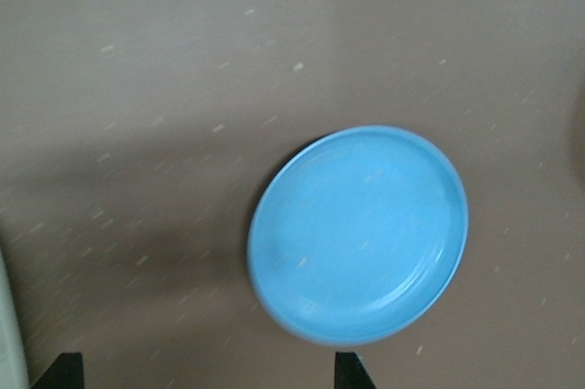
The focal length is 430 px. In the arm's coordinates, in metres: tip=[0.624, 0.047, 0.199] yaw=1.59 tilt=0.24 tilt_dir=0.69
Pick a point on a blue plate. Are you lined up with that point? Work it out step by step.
Blue plate: at (359, 233)
Where the gripper would land: (187, 209)
Error right in the picture ≈ 0.153 m
Error up in the picture ≈ -0.033 m
Picture right, in the arm's axes = (cos(yaw), sin(yaw)) = (cos(1.59), sin(1.59)) = (-0.019, 1.000)
Picture up, in the arm's axes = (-sin(yaw), cos(yaw)) = (-1.000, -0.019)
Move = error right × picture right + error up × picture up = 0.153 × (-0.019, 1.000) + (-0.033) × (-1.000, -0.019) = (0.030, 0.154) m
Target = tip + move = (0.624, 0.047) + (0.030, 0.154) = (0.654, 0.201) m
Distance to move = √(0.030² + 0.154²) = 0.157 m
Lined up (within 0.02 m)? 0.157 ≥ 0.02, so no
